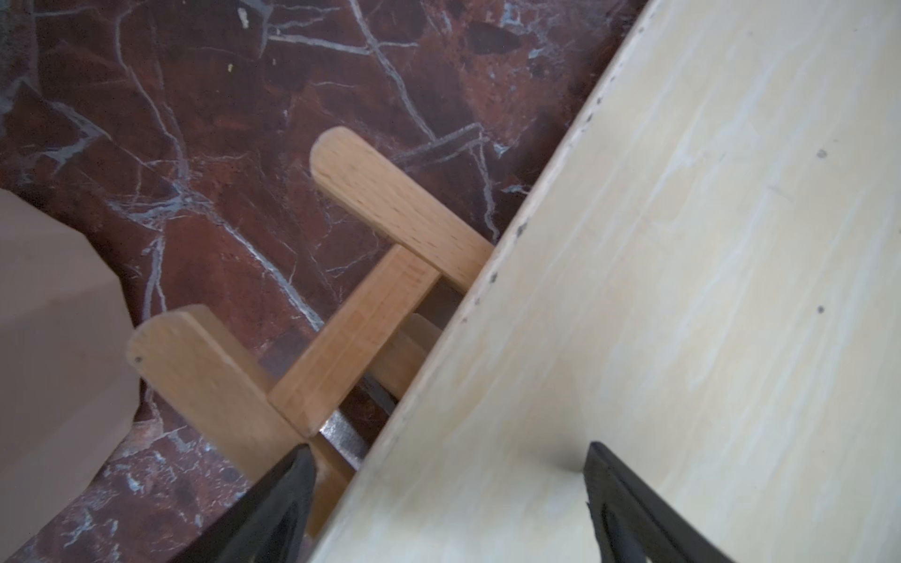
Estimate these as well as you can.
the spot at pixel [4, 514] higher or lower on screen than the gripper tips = lower
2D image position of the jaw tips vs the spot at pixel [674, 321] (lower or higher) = lower
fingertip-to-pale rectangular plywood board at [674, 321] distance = 9 cm
